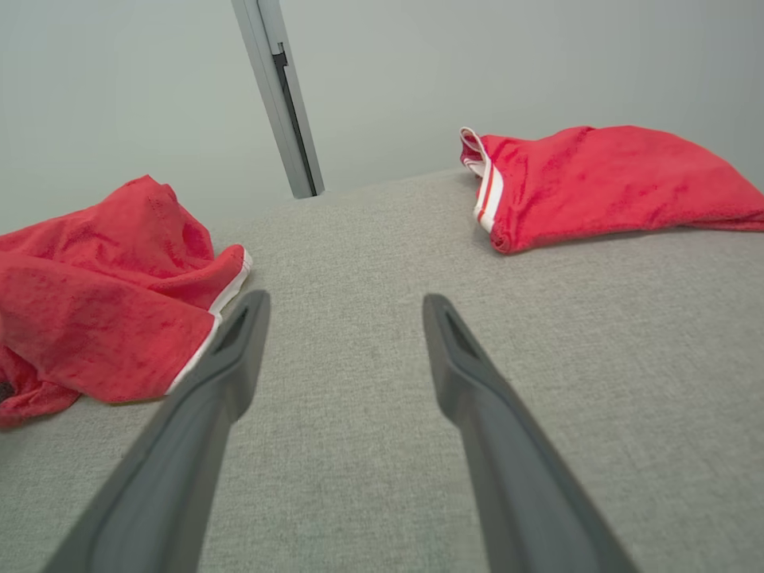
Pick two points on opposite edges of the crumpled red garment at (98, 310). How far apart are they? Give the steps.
Real span ≈ 11.9 cm
Opposite edges: (61, 216), (134, 400)
Span in pixels = sqrt((134 - 61)^2 + (400 - 216)^2) = 198 px
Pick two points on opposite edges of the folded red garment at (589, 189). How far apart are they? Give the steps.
Real span ≈ 20.4 cm
Opposite edges: (477, 191), (755, 187)
Span in pixels = sqrt((755 - 477)^2 + (191 - 187)^2) = 278 px
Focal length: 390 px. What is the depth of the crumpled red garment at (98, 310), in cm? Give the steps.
Depth = focal length * real span / span in pixels = 390 * 11.9 / 198 = 23.4 cm
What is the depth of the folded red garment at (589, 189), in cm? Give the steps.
Depth = focal length * real span / span in pixels = 390 * 20.4 / 278 = 28.6 cm
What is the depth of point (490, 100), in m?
0.64
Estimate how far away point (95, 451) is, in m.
0.22
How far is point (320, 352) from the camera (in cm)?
24.0
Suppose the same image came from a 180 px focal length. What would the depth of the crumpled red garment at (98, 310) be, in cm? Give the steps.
Depth = focal length * real span / span in pixels = 180 * 11.9 / 198 = 10.8 cm
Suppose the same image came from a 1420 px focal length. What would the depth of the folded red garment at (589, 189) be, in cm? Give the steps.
Depth = focal length * real span / span in pixels = 1420 * 20.4 / 278 = 104.2 cm
